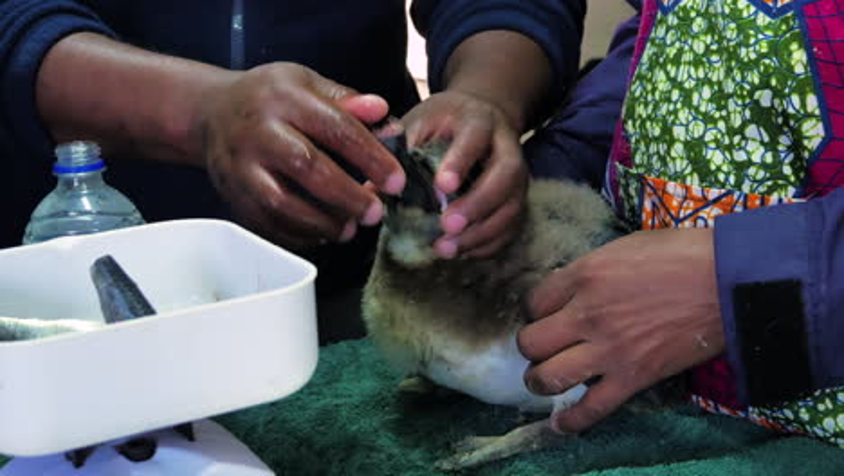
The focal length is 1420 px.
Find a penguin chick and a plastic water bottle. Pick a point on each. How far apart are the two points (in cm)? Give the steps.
Penguin chick: pixel (475, 294), depth ~ 98.7 cm
Plastic water bottle: pixel (80, 199), depth ~ 110.8 cm
Difference in the image plane ~ 31.2 cm
Depth difference = 110.8 - 98.7 = 12.1 cm
Distance = sqrt(difference in the image plane**2 + depth difference**2) = sqrt(31.2**2 + 12.1**2) = 33.5 cm
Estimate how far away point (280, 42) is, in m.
1.258
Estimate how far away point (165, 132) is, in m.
1.012
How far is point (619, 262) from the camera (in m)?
0.944
